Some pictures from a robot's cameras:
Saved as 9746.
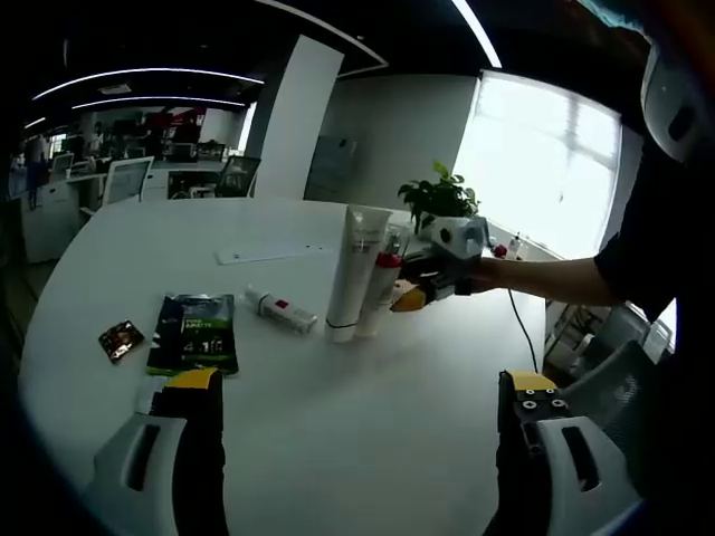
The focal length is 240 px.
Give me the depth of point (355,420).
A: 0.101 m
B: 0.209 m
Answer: B: 0.209 m
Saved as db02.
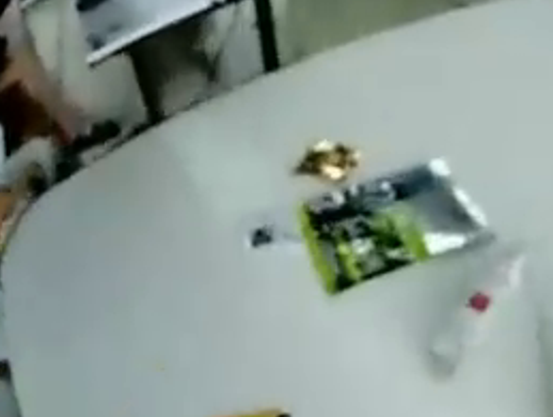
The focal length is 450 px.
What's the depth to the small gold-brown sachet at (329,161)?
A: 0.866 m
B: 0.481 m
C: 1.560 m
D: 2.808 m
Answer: B: 0.481 m
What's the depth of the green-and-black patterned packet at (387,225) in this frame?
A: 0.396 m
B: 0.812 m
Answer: A: 0.396 m
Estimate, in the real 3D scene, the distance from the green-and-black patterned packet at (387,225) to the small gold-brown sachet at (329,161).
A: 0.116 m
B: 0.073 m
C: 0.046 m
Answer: A: 0.116 m
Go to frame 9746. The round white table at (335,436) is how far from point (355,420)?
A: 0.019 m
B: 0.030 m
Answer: B: 0.030 m
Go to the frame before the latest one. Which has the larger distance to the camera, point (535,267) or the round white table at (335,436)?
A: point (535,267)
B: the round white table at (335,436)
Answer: A: point (535,267)
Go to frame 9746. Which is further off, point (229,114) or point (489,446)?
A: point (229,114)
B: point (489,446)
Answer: A: point (229,114)
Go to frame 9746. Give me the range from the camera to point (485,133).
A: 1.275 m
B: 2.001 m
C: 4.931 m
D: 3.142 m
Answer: B: 2.001 m
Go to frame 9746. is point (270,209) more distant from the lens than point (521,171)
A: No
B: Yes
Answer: A: No
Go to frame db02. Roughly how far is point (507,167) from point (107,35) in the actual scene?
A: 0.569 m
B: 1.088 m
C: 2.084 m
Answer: A: 0.569 m
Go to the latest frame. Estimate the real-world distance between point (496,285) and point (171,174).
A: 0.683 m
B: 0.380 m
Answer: B: 0.380 m
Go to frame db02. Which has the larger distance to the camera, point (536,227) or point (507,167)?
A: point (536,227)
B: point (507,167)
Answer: B: point (507,167)
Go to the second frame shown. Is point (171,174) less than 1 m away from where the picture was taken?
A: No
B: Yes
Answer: B: Yes
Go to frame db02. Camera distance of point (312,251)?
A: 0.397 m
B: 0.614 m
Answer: A: 0.397 m
